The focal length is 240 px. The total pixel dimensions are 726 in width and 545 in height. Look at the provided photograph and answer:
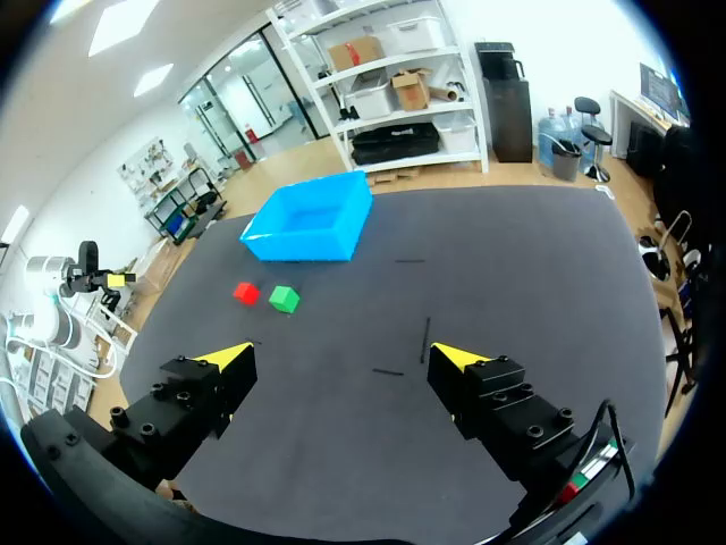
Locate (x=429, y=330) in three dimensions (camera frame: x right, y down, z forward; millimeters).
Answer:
(93, 78, 264)

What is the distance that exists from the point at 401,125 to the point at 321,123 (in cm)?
201.6

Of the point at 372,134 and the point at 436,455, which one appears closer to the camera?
the point at 436,455

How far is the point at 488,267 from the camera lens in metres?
0.284

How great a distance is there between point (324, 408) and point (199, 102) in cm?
532.5

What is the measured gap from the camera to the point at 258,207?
97.61 inches

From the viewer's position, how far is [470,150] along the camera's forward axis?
1.485 metres

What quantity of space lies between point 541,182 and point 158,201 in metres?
5.345

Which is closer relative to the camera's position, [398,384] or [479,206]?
[398,384]

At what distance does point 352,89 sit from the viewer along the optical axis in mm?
1380

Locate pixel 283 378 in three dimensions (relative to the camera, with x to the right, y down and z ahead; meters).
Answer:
(-0.091, 0.155, 0.292)

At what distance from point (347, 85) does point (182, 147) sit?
4.007m

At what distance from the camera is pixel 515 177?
53.16 inches

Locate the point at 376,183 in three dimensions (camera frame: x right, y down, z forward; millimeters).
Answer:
(216, -681, 1927)

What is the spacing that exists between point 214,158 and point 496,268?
5081mm

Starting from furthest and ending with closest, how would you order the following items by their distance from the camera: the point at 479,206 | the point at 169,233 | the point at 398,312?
the point at 169,233, the point at 479,206, the point at 398,312

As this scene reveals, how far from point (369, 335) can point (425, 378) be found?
0.092 meters

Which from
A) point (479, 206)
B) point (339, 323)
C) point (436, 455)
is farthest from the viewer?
point (479, 206)

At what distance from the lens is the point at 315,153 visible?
2.920 metres

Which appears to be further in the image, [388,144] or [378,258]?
[388,144]

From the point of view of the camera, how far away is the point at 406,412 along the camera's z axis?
0.211m

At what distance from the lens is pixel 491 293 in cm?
25.9

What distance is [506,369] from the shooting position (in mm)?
66
